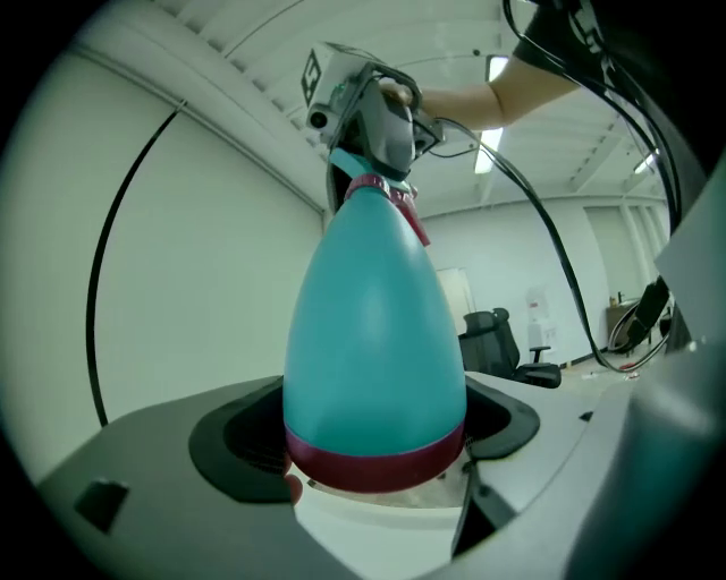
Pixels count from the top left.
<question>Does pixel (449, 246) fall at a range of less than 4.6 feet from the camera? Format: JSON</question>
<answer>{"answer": false}</answer>
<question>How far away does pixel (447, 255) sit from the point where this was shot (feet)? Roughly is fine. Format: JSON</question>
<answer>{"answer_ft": 8}</answer>
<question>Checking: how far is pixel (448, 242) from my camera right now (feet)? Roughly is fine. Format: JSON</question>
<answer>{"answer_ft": 8}</answer>
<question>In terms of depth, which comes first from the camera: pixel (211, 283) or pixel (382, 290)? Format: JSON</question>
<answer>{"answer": "pixel (382, 290)"}</answer>
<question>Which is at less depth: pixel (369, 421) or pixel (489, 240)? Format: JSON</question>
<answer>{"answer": "pixel (369, 421)"}</answer>
